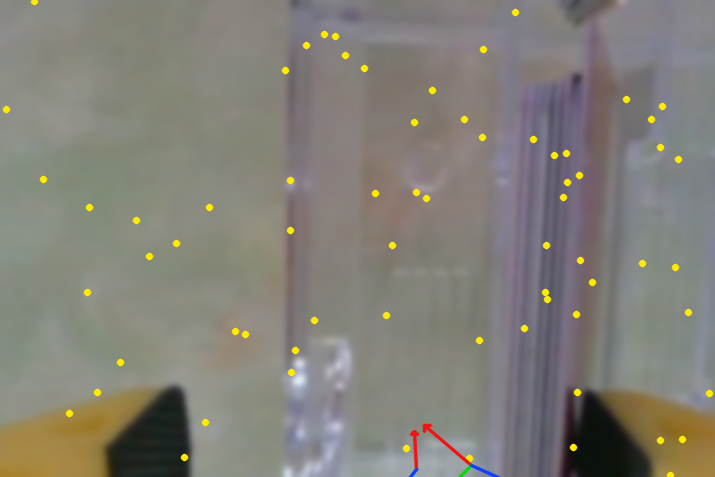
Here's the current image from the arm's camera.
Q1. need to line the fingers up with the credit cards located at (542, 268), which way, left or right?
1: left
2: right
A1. 2

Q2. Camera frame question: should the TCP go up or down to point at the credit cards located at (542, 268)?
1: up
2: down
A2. 1

